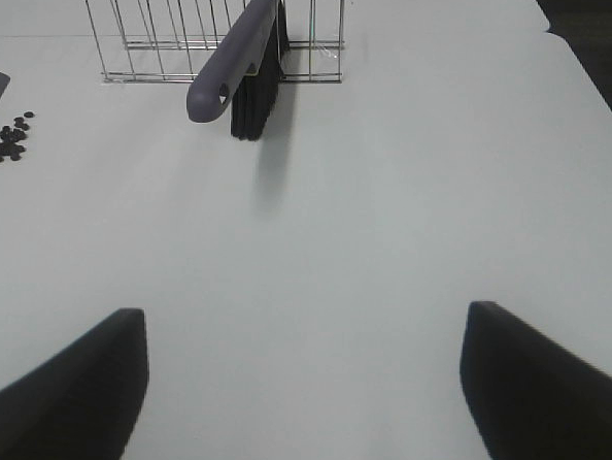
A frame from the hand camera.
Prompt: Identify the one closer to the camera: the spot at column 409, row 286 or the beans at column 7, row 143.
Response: spot at column 409, row 286

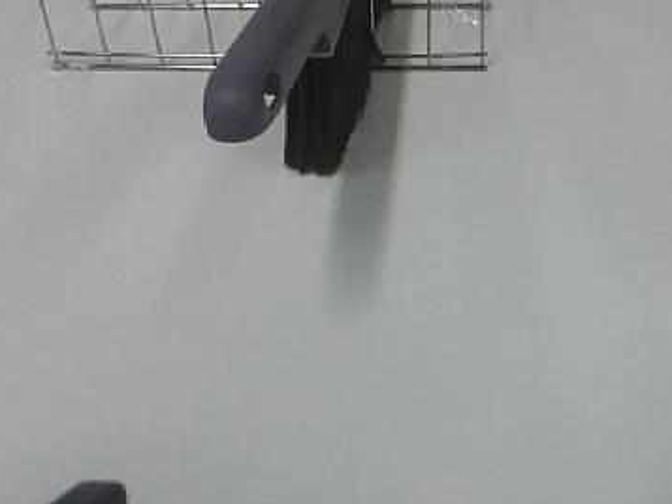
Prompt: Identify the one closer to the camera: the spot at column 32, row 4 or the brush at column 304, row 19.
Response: brush at column 304, row 19

